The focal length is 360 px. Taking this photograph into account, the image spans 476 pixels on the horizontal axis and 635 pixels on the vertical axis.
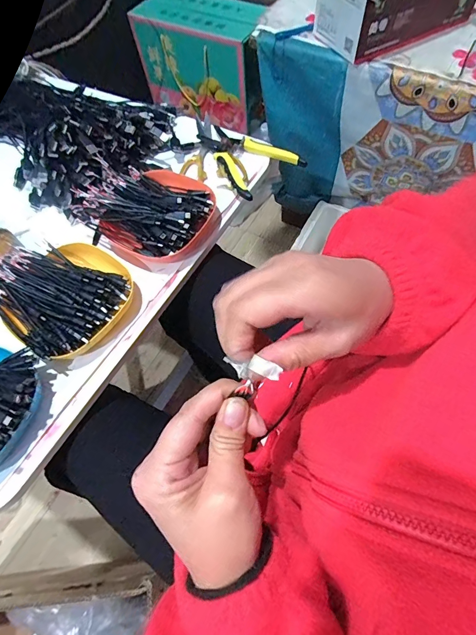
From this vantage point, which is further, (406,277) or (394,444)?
(406,277)

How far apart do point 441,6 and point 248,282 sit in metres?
0.694

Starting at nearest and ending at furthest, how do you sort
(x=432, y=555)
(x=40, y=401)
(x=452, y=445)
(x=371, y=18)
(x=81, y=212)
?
1. (x=432, y=555)
2. (x=452, y=445)
3. (x=40, y=401)
4. (x=81, y=212)
5. (x=371, y=18)

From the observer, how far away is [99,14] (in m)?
0.732

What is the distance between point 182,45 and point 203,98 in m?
0.124

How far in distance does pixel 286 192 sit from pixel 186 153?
0.427m

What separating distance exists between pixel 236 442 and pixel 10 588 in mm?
645

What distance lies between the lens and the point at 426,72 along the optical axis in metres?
0.576

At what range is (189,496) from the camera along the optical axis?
0.657ft

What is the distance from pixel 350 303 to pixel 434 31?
2.276ft

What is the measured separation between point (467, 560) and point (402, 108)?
0.687 m

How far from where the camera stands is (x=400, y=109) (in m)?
0.628

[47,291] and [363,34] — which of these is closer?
[47,291]

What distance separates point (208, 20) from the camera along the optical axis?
0.836 meters

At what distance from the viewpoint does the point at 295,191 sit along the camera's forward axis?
927mm

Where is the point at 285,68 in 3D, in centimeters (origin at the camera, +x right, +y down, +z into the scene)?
(9.0, -46.8, 67.7)

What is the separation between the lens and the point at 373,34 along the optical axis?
569mm

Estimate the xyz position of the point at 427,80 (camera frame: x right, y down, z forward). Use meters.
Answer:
(0.307, -0.385, 0.579)

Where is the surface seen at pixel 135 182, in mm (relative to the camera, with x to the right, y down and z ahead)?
(-138, -183, 495)

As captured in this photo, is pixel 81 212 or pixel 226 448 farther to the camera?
pixel 81 212

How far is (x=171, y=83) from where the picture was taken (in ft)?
3.171

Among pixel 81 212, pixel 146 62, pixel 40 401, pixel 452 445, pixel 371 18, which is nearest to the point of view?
pixel 452 445

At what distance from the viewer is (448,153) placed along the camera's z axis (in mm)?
649
